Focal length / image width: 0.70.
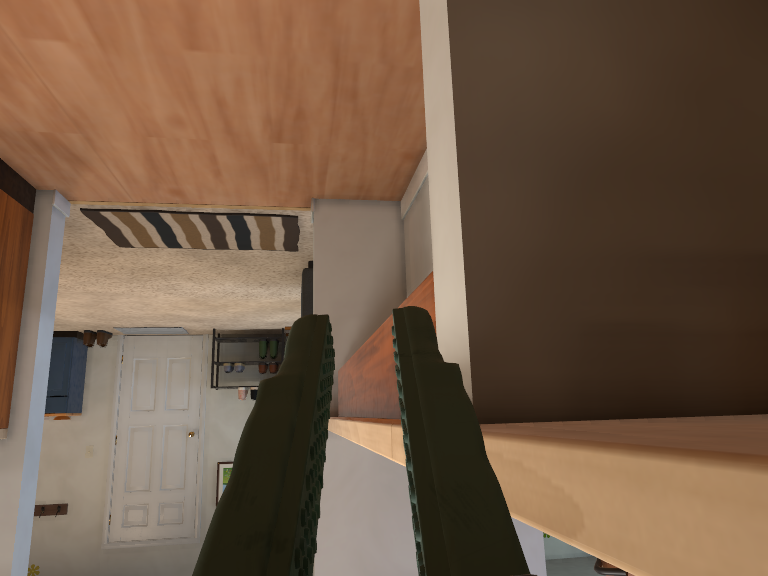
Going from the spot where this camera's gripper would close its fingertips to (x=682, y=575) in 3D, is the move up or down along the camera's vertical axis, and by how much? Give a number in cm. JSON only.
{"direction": "down", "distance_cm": 5.8}

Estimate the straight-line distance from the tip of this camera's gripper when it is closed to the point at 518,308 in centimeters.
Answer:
30.5

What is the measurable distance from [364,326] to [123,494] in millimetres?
4428

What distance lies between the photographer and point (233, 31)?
49.03 inches

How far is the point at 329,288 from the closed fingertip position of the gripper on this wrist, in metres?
1.990

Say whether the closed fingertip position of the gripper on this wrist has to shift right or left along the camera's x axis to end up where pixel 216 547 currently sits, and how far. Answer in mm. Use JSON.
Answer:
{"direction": "left", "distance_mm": 19}

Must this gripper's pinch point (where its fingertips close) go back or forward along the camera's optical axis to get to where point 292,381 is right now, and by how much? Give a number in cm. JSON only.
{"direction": "back", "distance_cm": 4.2}

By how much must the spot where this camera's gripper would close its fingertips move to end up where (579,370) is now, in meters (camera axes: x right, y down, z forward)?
(0.167, 0.053, 0.278)

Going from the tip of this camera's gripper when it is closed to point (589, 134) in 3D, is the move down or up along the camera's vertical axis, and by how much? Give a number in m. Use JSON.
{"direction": "up", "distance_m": 0.155}

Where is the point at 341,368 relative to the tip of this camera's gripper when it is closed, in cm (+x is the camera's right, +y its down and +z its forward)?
(-14.3, 26.9, 175.0)

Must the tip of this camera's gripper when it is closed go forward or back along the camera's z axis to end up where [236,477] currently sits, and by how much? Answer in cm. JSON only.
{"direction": "back", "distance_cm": 7.1}

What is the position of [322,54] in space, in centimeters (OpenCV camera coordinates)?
(-15.1, -57.3, 133.4)

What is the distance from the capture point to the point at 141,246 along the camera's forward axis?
273.5cm

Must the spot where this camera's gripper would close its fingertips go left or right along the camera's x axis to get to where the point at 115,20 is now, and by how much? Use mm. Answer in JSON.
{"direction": "left", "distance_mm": 586}

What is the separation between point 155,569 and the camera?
520.1 centimetres

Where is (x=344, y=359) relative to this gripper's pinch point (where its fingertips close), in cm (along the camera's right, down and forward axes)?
(-14.6, 26.1, 192.5)

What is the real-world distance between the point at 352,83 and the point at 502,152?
108.2 cm

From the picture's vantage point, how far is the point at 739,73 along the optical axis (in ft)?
1.779

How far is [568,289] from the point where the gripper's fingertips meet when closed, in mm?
335

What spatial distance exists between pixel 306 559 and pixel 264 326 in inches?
213.00
